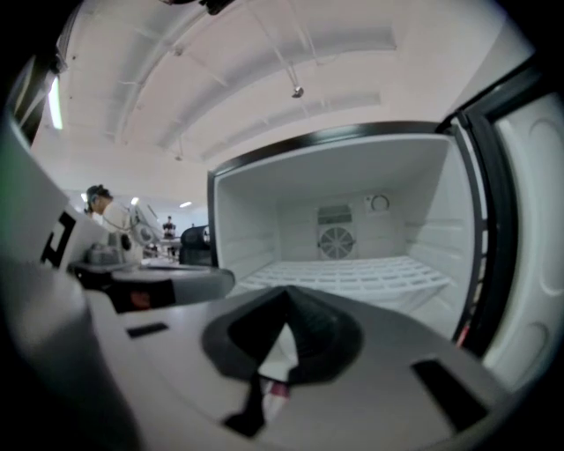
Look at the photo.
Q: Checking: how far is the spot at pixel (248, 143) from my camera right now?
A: about 2899 millimetres
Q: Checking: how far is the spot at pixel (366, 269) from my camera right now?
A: about 230 millimetres
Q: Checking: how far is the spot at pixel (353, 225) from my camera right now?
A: about 317 millimetres
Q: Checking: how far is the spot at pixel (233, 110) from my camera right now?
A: about 2081 millimetres
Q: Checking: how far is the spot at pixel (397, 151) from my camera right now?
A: about 132 millimetres
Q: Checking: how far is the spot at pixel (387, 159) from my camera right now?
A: about 154 millimetres
